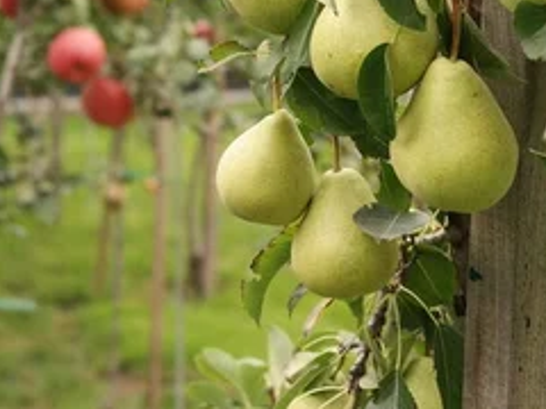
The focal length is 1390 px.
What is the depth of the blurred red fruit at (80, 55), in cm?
203.3
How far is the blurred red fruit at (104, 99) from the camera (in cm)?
228.3
